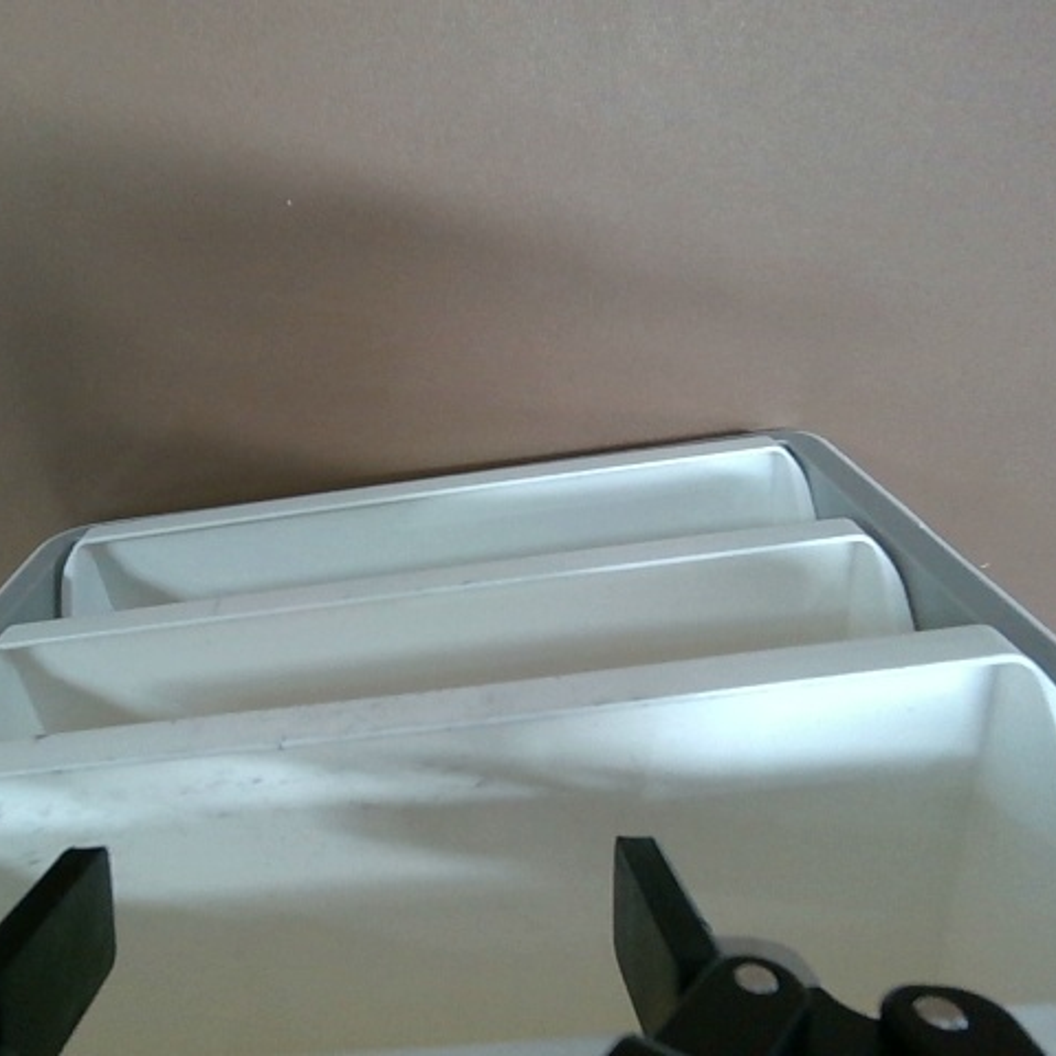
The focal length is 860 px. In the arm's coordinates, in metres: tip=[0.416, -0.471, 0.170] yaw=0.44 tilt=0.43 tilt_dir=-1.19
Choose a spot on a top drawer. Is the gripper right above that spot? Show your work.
Top drawer: at (419, 760)
Spot straight below the gripper: (375, 788)
Gap right in the image ≈ 0.010 m
Gap up in the image ≈ 0.006 m
Image right, in the arm's axes = (cos(yaw), sin(yaw)) = (cos(0.44), sin(0.44)) = (0.905, 0.426)
Image up, in the arm's axes = (-sin(yaw), cos(yaw)) = (-0.426, 0.905)
Move = gap right × image right + gap up × image up = 0.010 × (0.905, 0.426) + 0.006 × (-0.426, 0.905) = (0.006, 0.010) m
Goal = tip + move = (0.416, -0.471) + (0.006, 0.010) = (0.422, -0.461) m
Length of the move = √(0.006² + 0.010²) = 0.012 m
Lined up (within 0.02 m)? 0.012 < 0.02, so yes
